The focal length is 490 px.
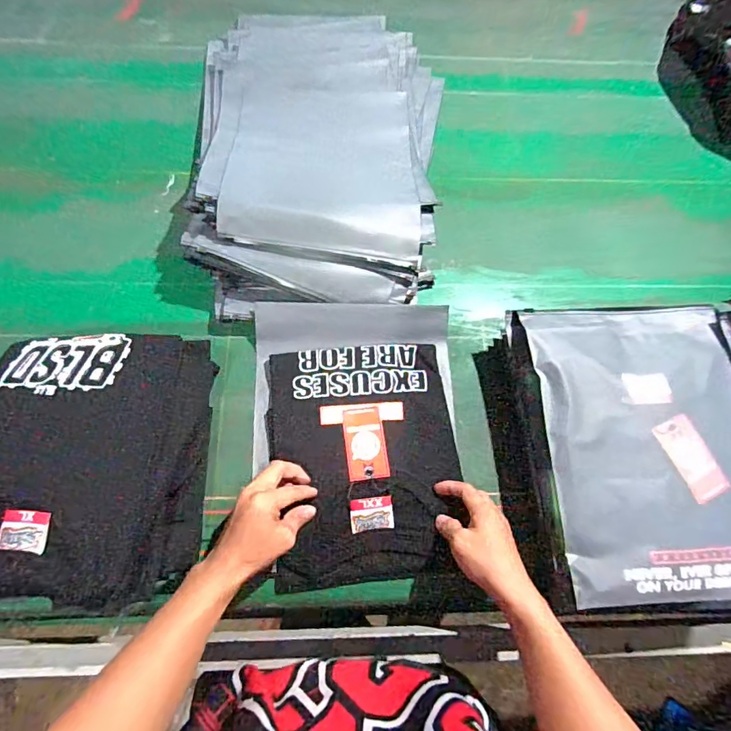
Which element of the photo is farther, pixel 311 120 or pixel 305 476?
pixel 311 120

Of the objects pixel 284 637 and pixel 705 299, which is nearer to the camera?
pixel 284 637

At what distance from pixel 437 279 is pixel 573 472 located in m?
0.326

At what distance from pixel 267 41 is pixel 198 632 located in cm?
87.5

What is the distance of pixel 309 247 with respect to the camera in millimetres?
640

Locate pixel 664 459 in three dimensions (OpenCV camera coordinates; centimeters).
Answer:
(32.4, 10.3, 53.5)

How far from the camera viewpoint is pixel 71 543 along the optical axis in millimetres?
518

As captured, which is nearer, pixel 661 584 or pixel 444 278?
pixel 661 584

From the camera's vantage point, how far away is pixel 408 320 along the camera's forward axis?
26.11 inches

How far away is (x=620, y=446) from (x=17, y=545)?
628 mm

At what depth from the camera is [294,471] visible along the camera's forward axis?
1.835 ft

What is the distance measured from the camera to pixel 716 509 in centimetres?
52.3

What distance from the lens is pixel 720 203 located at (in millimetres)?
668

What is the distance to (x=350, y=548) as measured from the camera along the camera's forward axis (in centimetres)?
56.1

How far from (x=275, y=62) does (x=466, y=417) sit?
646mm

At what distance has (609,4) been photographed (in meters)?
0.975

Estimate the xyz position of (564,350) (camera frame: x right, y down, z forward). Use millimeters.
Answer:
(231, -16, 578)

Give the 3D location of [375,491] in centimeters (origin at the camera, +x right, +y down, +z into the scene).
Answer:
(1.2, 15.3, 58.2)

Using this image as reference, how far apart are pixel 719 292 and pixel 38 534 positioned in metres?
0.834

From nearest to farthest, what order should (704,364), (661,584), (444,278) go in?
1. (661,584)
2. (704,364)
3. (444,278)

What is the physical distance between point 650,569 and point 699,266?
40.9 cm

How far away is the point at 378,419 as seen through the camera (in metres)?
0.615

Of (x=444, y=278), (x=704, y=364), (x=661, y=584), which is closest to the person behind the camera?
(x=661, y=584)
